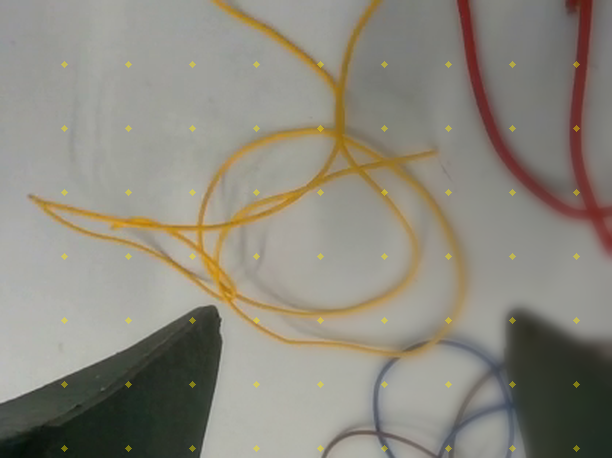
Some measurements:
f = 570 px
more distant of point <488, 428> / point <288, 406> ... Point <288, 406>
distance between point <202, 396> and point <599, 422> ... 8.7 centimetres
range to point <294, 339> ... 23.9 centimetres
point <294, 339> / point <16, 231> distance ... 14.2 centimetres
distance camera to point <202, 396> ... 13.5 centimetres
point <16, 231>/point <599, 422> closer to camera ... Point <599, 422>
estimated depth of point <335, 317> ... 22.7 centimetres
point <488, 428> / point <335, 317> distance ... 7.6 centimetres
